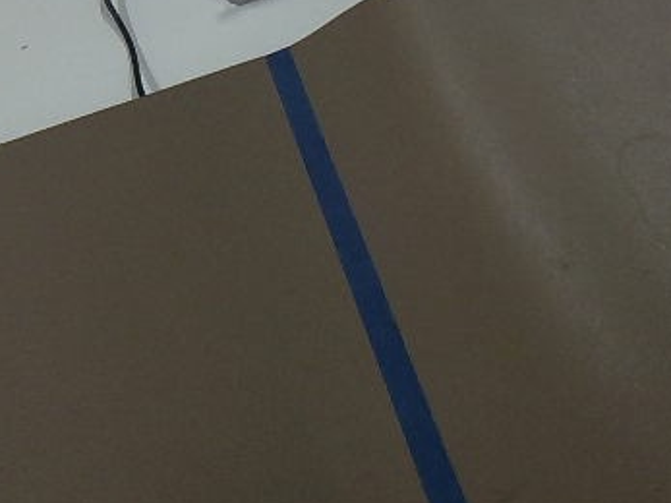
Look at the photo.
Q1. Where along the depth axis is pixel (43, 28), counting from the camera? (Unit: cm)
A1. 54.3cm

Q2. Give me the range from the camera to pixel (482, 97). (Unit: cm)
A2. 32.7cm

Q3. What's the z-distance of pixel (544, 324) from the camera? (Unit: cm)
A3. 28.0cm

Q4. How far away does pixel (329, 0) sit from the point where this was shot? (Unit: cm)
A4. 51.4cm

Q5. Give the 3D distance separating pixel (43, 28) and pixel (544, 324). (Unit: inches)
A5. 15.3in

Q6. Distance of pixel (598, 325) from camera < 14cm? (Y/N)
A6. N

